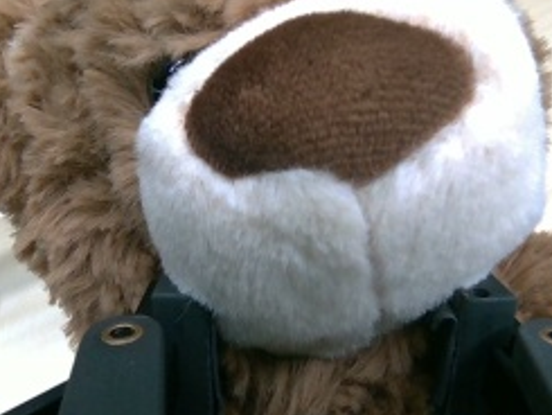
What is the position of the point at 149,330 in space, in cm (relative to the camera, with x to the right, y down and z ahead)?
(-1.9, 1.9, 7.3)

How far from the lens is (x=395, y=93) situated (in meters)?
0.07

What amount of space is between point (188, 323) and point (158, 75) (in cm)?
4.7

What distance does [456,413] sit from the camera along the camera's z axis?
80 millimetres

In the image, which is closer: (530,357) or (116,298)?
(530,357)

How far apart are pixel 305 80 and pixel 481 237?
0.04 m

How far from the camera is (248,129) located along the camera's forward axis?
2.88 inches

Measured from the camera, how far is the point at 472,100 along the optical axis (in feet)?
0.24

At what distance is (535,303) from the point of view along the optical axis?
0.10 m

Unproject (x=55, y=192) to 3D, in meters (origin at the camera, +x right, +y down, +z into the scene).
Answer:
(-0.048, -0.003, 0.105)

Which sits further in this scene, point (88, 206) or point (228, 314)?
point (88, 206)

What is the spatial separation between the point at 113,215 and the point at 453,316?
0.224 ft

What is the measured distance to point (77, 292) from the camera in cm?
10.1

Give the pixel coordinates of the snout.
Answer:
(345, 174)

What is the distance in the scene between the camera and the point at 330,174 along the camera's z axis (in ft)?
0.23

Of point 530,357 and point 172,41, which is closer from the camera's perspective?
point 530,357

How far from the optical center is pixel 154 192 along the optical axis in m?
0.08

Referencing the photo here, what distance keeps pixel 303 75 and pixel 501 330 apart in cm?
5.1
